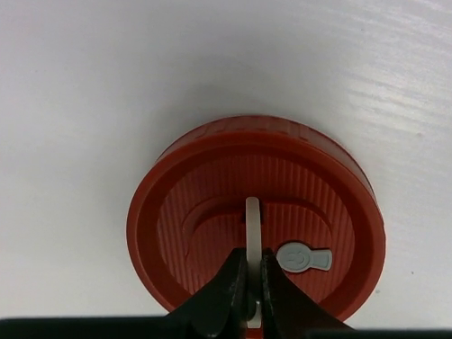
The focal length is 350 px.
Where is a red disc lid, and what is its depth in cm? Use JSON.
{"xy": [186, 223], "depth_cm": 15.3}
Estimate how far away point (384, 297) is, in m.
0.193
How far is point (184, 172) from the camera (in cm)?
14.2
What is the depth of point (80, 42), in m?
0.145
